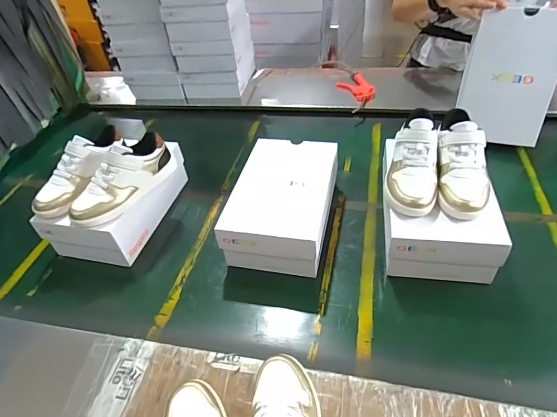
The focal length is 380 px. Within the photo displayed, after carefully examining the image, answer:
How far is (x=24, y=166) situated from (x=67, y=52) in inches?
17.42

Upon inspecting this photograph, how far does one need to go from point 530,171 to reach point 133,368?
0.98m

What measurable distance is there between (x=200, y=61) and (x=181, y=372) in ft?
3.10

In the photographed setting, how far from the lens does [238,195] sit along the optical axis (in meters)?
0.75

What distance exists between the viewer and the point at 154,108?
128.7 cm

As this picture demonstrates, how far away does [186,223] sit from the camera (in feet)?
3.02

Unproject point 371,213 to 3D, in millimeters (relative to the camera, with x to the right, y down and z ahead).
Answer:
(208, 12, 843)

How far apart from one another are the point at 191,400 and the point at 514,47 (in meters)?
0.99

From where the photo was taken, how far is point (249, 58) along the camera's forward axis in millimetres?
1330

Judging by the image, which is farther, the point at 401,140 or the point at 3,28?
the point at 3,28

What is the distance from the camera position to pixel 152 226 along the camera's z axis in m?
0.85

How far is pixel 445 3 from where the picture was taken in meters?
0.96

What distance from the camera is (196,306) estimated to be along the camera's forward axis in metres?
0.70

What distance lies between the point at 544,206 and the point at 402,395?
1.886 ft

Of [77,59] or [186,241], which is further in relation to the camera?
[77,59]

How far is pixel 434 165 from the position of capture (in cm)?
68.0

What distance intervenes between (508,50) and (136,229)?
3.065 ft

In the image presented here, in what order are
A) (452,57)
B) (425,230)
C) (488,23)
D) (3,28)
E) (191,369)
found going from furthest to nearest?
(452,57) → (3,28) → (488,23) → (425,230) → (191,369)

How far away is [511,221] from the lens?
2.612ft

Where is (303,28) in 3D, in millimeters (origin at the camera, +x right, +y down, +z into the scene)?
(95, -688, 1445)

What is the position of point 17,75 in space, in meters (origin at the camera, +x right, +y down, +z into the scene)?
(-0.741, -0.379, 1.074)

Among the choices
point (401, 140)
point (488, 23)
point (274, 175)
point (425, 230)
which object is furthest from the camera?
point (488, 23)

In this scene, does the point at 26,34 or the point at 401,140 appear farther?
the point at 26,34
